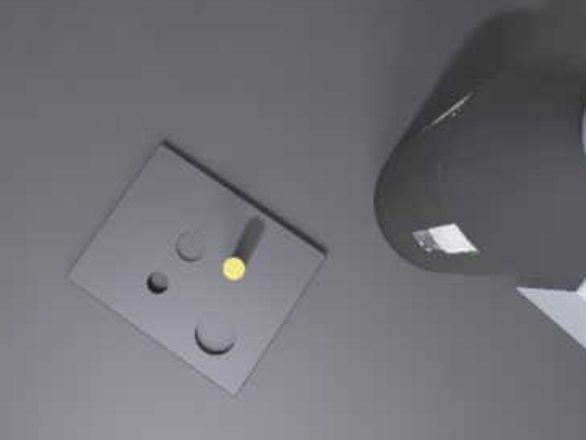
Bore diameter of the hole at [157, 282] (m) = 0.01
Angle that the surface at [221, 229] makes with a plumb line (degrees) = 90
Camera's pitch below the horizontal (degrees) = 84
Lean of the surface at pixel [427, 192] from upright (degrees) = 0
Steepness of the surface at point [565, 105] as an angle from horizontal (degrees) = 63
